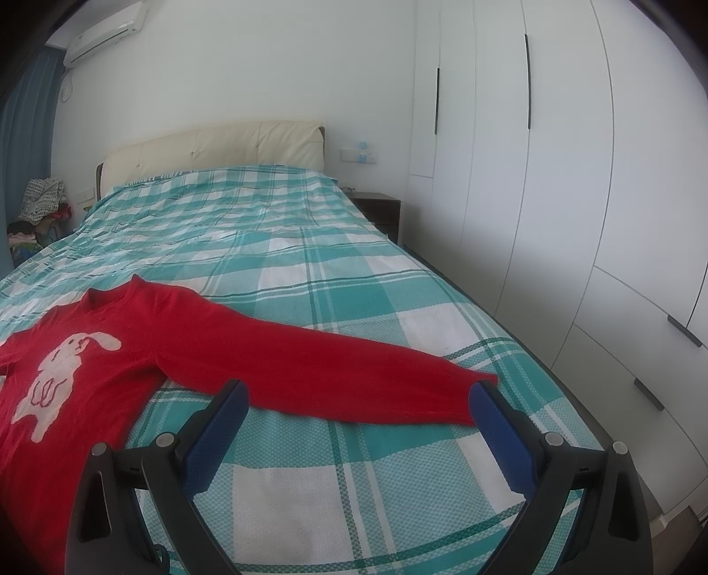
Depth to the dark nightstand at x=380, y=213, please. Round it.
about 162 centimetres
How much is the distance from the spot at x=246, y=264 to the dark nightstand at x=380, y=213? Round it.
about 130 centimetres
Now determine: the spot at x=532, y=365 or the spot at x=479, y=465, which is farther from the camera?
the spot at x=532, y=365
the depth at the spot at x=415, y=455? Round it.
about 18 centimetres
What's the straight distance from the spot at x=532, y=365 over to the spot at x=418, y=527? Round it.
about 21 centimetres
